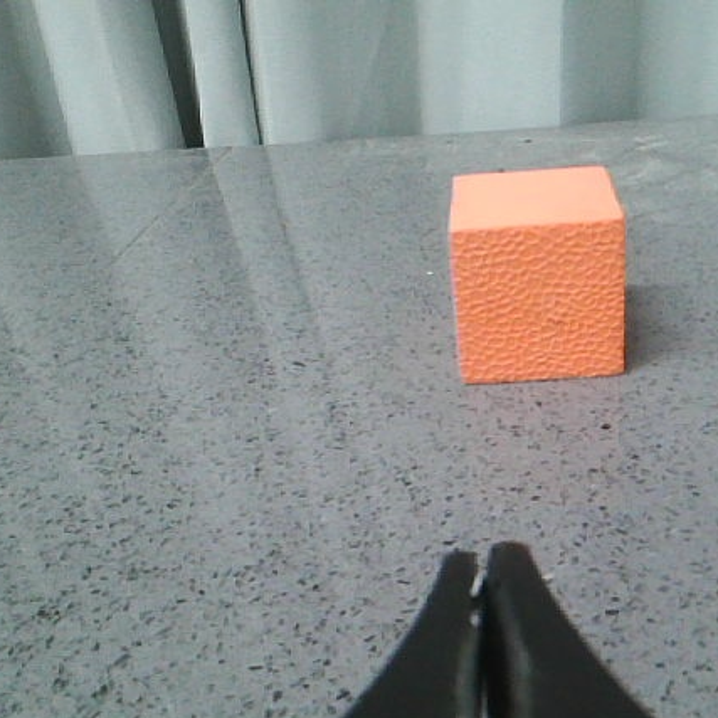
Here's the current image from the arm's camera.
the orange cube located at (540, 273) breadth - 59 mm.
the orange cube located at (540, 273) depth - 280 mm.
